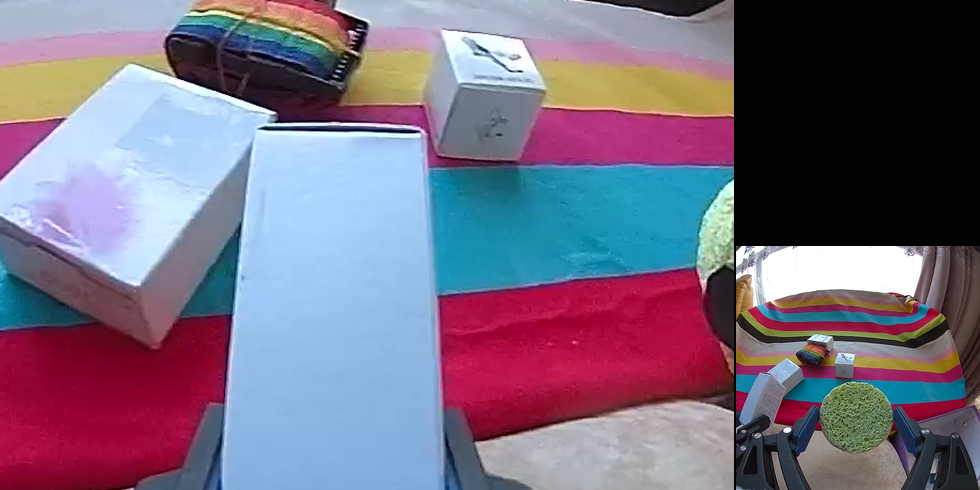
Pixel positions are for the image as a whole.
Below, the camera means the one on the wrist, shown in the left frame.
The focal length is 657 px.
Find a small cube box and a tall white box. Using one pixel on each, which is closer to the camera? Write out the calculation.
Small cube box: at (485, 92), depth ≈ 25.2 cm
Tall white box: at (333, 335), depth ≈ 10.5 cm
Compare the depths: 10.5 < 25.2
Closer: tall white box
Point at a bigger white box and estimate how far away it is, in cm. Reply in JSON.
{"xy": [125, 197], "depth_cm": 19.4}
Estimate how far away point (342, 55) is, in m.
0.270
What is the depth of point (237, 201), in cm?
21.8
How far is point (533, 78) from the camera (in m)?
0.258
